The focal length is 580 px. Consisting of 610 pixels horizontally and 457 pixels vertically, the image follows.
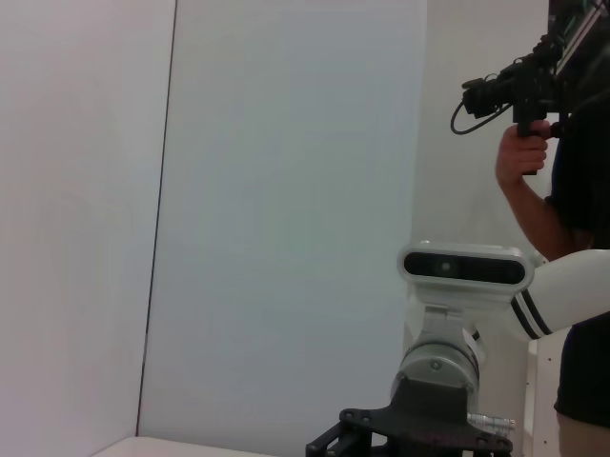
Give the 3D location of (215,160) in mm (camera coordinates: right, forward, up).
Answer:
(-120, 843, 103)

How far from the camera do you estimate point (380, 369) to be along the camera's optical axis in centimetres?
81.8

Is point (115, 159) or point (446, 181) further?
point (446, 181)

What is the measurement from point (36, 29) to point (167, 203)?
32.5 cm

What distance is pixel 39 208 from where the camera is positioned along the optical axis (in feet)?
1.934

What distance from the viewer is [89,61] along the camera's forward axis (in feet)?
2.159

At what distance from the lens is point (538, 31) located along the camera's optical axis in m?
1.538

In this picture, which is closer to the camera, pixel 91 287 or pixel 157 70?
pixel 91 287

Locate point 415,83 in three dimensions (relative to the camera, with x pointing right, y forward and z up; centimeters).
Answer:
(16.3, 81.8, 20.8)

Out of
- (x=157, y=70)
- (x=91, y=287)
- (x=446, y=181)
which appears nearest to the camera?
(x=91, y=287)

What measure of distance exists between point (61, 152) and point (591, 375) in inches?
29.16

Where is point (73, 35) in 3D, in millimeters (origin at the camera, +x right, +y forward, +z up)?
(-241, 628, 210)

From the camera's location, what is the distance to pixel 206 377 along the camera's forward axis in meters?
0.843

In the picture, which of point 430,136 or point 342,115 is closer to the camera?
point 342,115

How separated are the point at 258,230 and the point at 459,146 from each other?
32.83 inches

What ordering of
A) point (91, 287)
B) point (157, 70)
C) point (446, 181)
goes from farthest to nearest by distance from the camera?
point (446, 181), point (157, 70), point (91, 287)

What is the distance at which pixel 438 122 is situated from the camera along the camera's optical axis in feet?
4.938

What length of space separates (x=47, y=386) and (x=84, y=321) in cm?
8.4

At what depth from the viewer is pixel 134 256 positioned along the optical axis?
784 millimetres

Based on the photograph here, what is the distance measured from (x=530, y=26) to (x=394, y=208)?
3.298ft

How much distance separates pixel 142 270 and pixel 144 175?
0.433 ft

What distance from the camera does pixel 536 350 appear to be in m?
1.516

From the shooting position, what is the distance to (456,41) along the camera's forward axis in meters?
1.549
